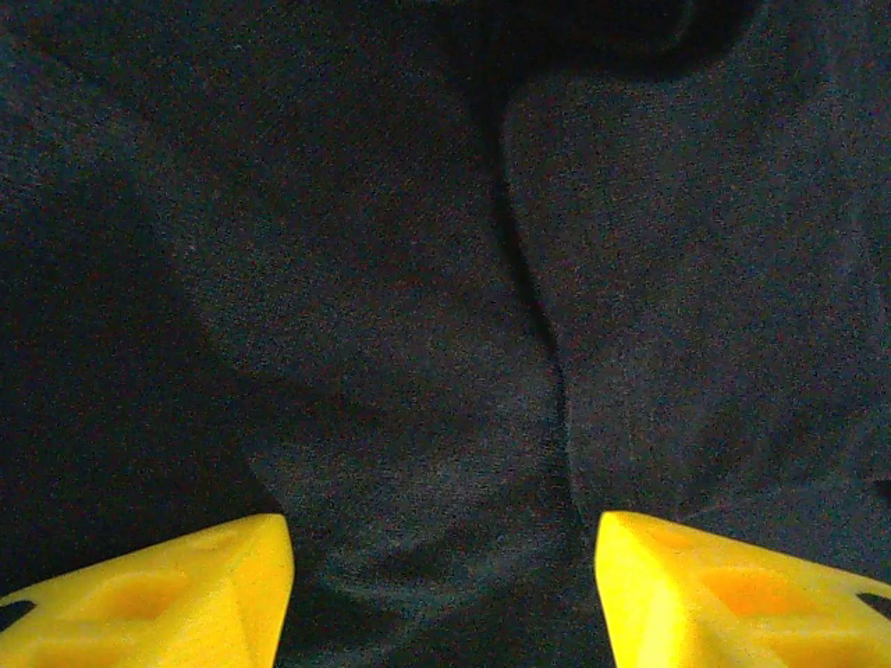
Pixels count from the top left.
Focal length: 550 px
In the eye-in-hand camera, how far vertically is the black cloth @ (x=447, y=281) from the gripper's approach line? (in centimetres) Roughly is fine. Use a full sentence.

In the gripper frame, the vertical correction needed to align with the black cloth is 4 centimeters up.

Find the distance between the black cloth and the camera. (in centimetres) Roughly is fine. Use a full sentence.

The range from the camera to the black cloth is 10 centimeters.

